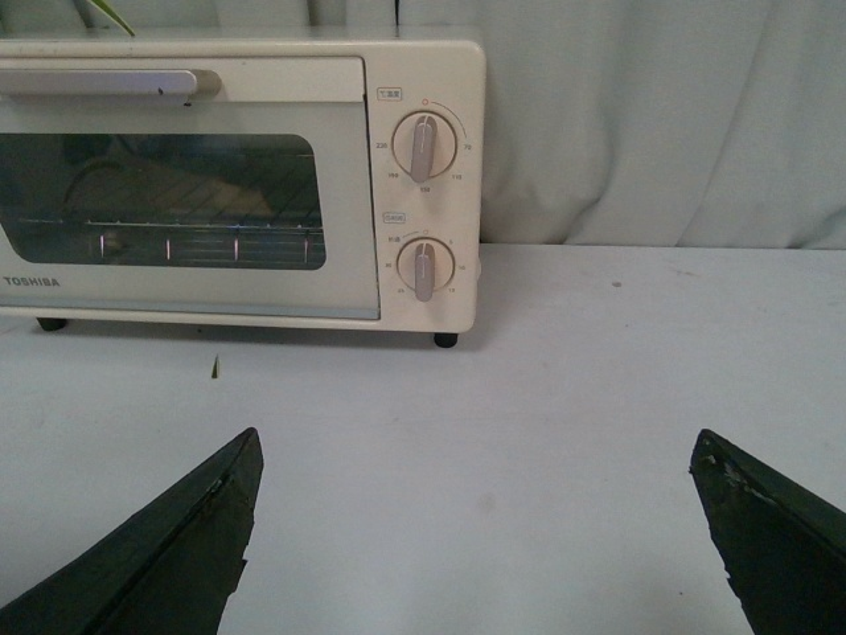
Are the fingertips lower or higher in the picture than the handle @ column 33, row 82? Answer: Lower
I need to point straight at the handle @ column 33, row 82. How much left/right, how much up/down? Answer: Left by 220 millimeters, up by 41 millimeters
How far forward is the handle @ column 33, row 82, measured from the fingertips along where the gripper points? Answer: Roughly 233 millimeters
